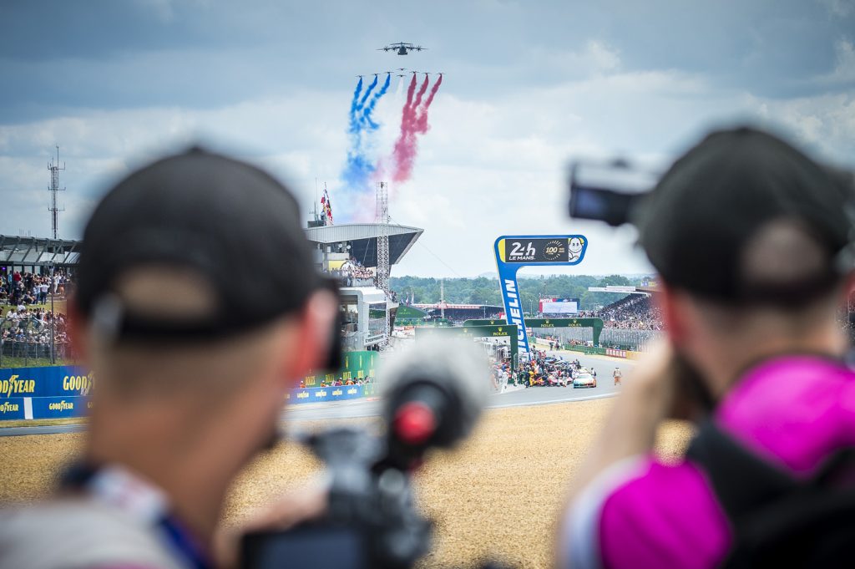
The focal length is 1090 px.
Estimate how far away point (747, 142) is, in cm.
97.0
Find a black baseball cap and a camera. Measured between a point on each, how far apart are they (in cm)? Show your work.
Black baseball cap: at (199, 241), depth ≈ 96.1 cm
Camera: at (383, 467), depth ≈ 97.0 cm
Offset across the image ≈ 25.7 cm
Depth offset = 97.0 - 96.1 = 0.9 cm
Total distance = sqrt(offset across the image^2 + depth offset^2) = sqrt(25.7^2 + 0.9^2) = 25.7 cm
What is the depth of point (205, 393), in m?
0.96
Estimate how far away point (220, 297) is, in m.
0.96
